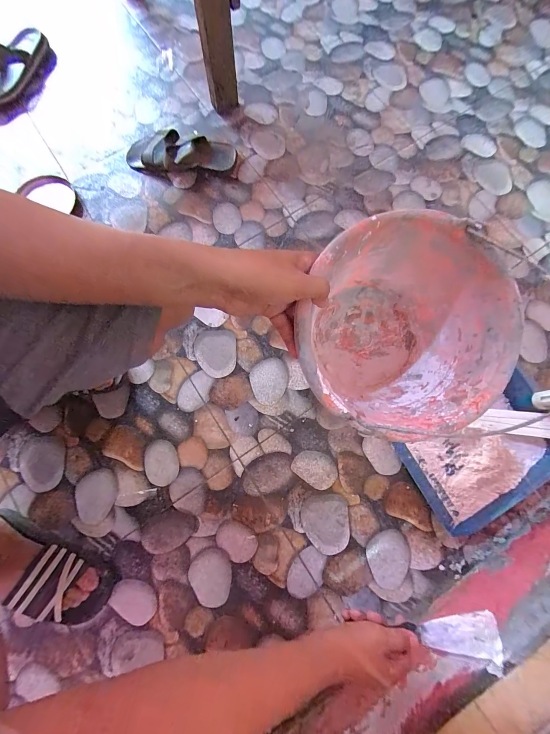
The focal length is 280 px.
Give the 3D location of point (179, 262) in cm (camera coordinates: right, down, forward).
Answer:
(-8.3, -9.1, 24.5)

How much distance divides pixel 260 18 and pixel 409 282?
127.8 cm

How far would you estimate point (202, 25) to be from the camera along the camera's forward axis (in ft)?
2.189

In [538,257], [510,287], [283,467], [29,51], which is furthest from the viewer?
[29,51]

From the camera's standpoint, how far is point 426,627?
1.277ft

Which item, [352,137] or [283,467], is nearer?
[283,467]

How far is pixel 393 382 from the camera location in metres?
0.437

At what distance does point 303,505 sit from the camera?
0.536 metres

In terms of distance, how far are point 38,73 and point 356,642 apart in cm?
156.2

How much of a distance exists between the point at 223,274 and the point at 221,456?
0.406m

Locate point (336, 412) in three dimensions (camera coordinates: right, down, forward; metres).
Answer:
(0.065, 0.048, 0.300)

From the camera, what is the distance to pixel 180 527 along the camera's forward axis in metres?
0.527

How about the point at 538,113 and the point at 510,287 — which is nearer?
the point at 510,287

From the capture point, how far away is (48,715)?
0.698 feet

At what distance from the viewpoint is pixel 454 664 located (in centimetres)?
38.7

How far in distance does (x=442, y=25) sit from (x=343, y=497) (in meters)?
1.439

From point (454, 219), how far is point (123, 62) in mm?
1232

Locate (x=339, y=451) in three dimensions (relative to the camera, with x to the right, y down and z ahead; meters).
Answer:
(0.127, 0.167, 0.557)

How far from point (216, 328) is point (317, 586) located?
532mm

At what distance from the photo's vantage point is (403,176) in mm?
700

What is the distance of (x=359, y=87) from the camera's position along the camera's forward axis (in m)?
0.823

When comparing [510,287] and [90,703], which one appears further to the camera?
[510,287]

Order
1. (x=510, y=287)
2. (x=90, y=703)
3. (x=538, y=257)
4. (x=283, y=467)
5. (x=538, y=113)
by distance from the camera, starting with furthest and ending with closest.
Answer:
(x=538, y=113) > (x=538, y=257) > (x=283, y=467) > (x=510, y=287) > (x=90, y=703)
